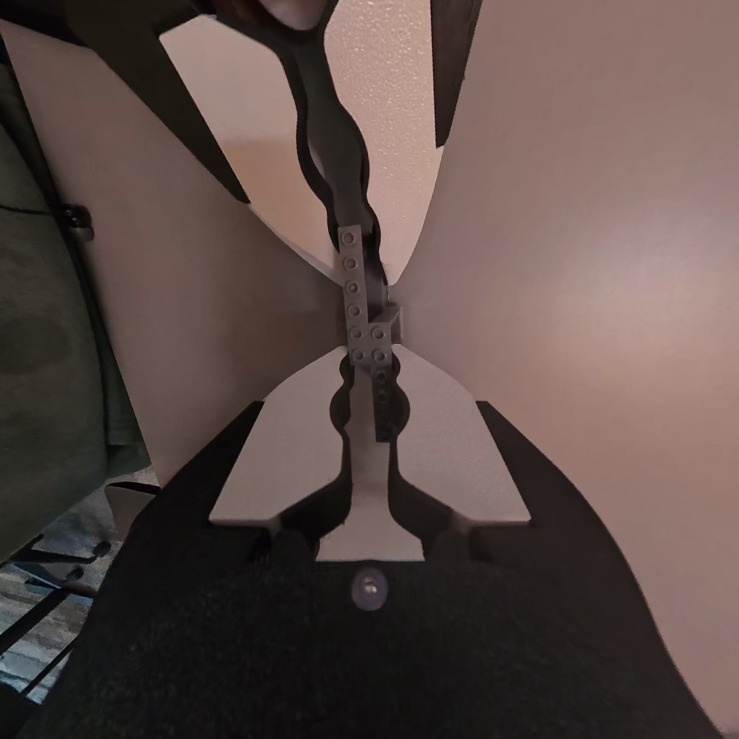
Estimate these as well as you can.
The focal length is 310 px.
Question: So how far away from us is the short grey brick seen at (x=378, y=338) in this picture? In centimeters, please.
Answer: ~11 cm

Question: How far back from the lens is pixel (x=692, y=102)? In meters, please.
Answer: ~0.12 m

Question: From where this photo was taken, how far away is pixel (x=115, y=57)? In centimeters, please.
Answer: ~8 cm

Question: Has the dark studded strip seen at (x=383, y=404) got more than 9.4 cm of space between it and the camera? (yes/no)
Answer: yes

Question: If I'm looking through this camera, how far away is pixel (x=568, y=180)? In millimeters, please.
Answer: ~140 mm

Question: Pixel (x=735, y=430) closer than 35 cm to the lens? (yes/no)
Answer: yes

